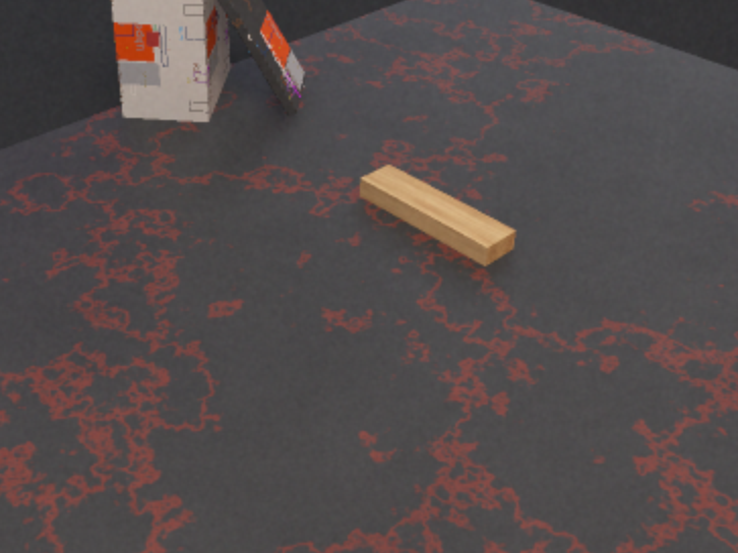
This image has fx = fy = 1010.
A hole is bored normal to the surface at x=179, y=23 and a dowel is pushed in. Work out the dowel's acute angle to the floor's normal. 90°
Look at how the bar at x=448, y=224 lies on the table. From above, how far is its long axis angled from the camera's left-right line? 44°
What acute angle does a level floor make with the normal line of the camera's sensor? 37°
